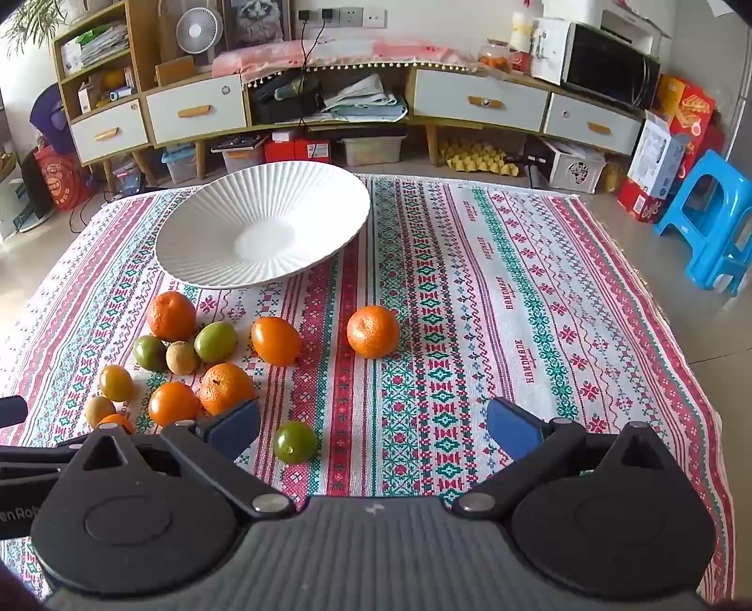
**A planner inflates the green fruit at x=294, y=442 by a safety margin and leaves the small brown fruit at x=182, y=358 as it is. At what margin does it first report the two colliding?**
9 cm.

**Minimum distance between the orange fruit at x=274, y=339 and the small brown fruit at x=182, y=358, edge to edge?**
5 cm.

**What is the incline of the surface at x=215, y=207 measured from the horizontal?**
27°.

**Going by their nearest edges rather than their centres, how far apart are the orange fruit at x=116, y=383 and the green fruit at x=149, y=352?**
1 cm.

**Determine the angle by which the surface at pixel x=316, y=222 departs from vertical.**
65°.

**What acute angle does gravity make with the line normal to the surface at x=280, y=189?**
27°.

